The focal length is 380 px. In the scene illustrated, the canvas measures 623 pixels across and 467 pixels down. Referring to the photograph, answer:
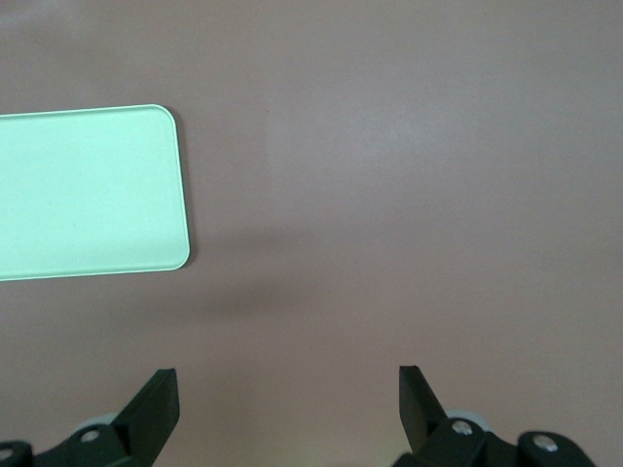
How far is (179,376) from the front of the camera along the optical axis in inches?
26.06

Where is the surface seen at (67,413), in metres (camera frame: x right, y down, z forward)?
(-0.446, 0.323, 0.676)

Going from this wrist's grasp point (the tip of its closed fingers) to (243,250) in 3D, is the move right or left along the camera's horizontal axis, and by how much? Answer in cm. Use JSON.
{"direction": "left", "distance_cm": 10.6}

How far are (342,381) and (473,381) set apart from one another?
23.0cm

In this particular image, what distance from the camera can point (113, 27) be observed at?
0.576m

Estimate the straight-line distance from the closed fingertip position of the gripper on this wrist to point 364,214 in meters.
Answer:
0.470

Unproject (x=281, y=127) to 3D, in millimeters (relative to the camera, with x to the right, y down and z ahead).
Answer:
(-51, -170, 596)

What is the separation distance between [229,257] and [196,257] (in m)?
0.056

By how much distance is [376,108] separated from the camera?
1.934ft

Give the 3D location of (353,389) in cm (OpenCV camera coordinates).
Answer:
(7.0, 27.2, 66.1)

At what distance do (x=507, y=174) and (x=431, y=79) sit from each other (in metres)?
0.195

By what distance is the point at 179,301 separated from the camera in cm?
64.1

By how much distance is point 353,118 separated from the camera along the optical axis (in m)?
0.592

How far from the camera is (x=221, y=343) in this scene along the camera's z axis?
65.2cm

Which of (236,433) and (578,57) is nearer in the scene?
(578,57)

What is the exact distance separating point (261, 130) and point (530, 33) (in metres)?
0.438

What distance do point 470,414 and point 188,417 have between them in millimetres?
505

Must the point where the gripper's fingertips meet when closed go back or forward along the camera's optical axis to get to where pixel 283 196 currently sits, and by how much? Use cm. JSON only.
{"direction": "forward", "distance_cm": 44.9}

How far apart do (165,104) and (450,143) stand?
1.491 ft

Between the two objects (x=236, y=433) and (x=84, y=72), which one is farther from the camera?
(x=236, y=433)

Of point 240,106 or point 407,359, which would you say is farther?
point 407,359

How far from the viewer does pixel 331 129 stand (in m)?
0.595

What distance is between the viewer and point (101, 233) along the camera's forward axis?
620 mm

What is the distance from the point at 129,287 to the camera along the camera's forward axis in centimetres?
63.9

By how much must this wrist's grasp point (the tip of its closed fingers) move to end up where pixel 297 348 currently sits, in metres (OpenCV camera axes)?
(-0.018, 0.137, 0.487)
